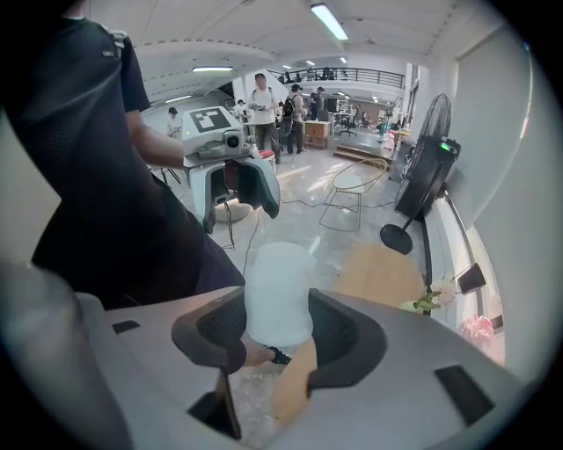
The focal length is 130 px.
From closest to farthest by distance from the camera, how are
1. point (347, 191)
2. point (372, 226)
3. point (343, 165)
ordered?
point (347, 191), point (372, 226), point (343, 165)

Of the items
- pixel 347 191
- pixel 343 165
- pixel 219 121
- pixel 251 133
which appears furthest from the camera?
pixel 251 133

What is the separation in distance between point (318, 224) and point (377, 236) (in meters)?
0.700

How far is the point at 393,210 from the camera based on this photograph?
62.42 inches

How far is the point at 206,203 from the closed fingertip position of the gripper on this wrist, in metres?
0.107

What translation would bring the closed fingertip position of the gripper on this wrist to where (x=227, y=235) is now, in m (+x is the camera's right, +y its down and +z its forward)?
(-0.604, 0.081, 1.369)

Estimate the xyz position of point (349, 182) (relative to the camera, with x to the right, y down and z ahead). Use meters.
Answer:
(0.689, -0.409, 1.195)

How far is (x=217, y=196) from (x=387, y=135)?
4.218 m

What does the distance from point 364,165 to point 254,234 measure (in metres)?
2.960

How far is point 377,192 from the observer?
1.907m

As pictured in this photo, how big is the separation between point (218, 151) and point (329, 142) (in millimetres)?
4402

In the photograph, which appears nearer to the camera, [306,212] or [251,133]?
[306,212]

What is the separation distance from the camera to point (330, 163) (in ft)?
8.981

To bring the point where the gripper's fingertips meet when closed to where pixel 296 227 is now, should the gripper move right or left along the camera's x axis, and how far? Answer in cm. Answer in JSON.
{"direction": "right", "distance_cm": 18.7}

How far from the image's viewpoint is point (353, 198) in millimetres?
1802

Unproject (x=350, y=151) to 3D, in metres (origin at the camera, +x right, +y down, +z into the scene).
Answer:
(1.839, -1.882, 2.978)

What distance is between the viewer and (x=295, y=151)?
336.5cm

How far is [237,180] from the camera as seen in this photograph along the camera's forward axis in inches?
8.55

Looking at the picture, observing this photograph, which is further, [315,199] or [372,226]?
[315,199]

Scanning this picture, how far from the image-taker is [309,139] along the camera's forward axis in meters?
3.498

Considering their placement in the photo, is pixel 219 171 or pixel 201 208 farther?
pixel 219 171

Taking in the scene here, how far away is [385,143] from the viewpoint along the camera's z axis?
2502 mm

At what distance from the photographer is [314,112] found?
3.288 m

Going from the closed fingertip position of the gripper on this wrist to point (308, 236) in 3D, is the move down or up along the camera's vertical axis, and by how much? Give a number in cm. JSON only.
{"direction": "down", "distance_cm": 8.8}

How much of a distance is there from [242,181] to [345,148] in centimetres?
382.8

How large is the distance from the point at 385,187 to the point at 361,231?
1398 millimetres

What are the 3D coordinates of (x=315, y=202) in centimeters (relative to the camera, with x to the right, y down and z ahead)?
(48.5, -28.9, 177.5)
